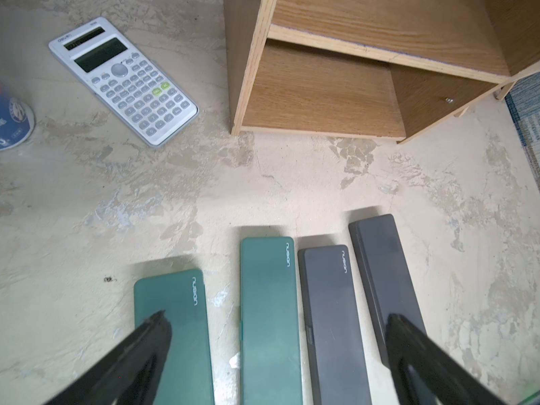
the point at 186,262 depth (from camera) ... 27.8cm
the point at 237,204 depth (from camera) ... 30.8cm
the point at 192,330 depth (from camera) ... 24.1cm
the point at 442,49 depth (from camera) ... 22.5cm
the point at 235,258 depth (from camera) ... 29.3cm
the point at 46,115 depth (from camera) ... 27.2cm
